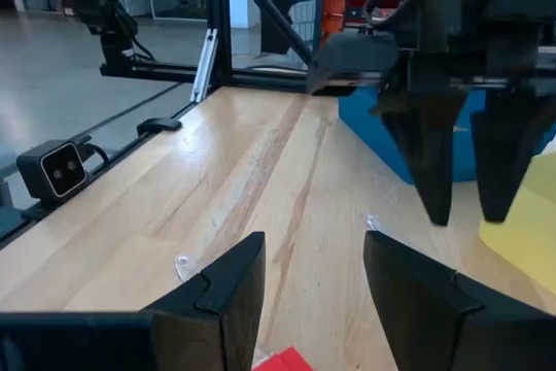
For alignment with the yellow bin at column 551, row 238, the direction of travel is right.
